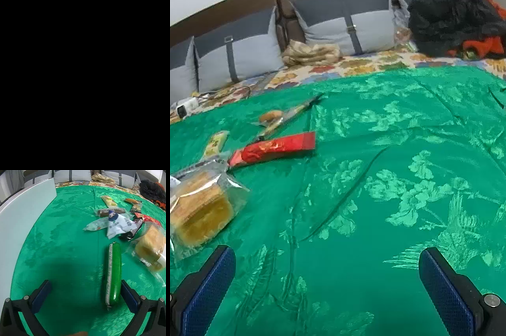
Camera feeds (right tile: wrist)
(1) Kindly provide the distance between the loaf seen at [202, 210] and the surface at [259, 133]. I need it in cm.
Solution: 24.8
(2) I need the actual distance from the surface at [282, 335] to the surface at [261, 266], not the on-screen one. I need it in cm.
Solution: 7.2
(3) the depth at the surface at [259, 133] in cm?
Solution: 44.2
(4) Is the distance from the camera to the surface at [287, 212] smaller than the distance from the camera to the loaf seen at [202, 210]? Yes or no?
Solution: no
(5) Nearer to camera: the surface at [282, 335], or the surface at [261, 266]?
Solution: surface at [282, 335]
(6) Is it the surface at [186, 11] or the surface at [453, 104] that's closer to the camera?
Solution: surface at [453, 104]
(7) Camera distance of the surface at [456, 142] in cm?
Solution: 30.6
(8) What's the length of the vector from the surface at [287, 212] to the surface at [456, 142] in cm?
Solution: 23.8
